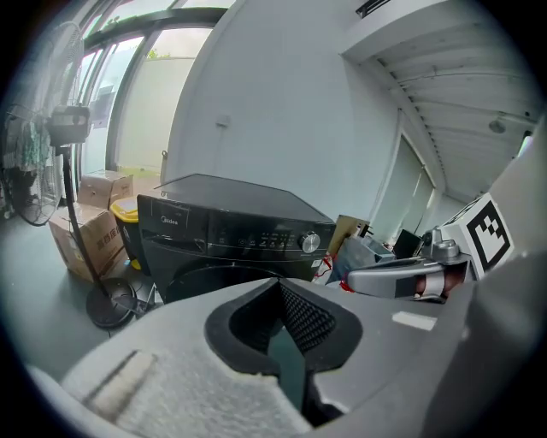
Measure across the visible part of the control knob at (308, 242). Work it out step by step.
True span: about 6.3 cm
Edge pixels: (300, 248), (318, 236)
Span in pixels = sqrt((318 - 300)^2 + (248 - 236)^2) = 22 px
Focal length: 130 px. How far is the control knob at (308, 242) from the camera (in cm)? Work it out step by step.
Depth = focal length * true span / span in pixels = 130 * 6.3 / 22 = 37.2 cm
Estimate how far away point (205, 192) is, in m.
0.36
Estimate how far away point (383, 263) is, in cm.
14.2
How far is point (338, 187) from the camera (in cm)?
118.7
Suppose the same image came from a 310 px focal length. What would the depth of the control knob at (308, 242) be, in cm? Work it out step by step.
Depth = focal length * true span / span in pixels = 310 * 6.3 / 22 = 88.8 cm
